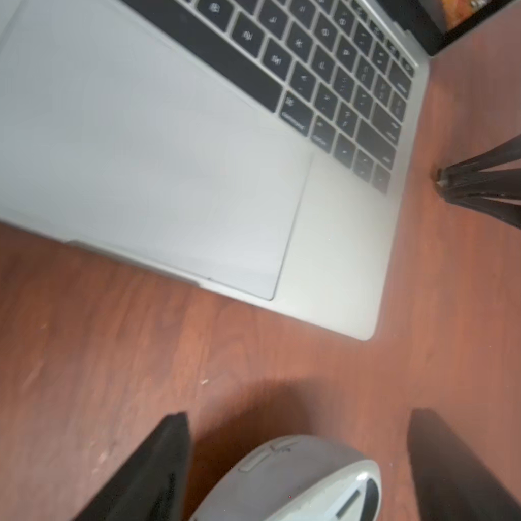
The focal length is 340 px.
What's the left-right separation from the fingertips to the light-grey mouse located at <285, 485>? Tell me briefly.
Just about 0.7 centimeters to the left.

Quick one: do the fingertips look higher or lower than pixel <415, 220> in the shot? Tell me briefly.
In the shot, the fingertips appear lower than pixel <415, 220>.

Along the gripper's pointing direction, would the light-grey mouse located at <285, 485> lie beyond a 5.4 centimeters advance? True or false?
false

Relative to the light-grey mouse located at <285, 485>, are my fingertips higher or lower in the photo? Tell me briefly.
The fingertips are higher in the photo.

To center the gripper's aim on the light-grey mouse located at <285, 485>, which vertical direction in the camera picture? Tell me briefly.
Needs to go down.

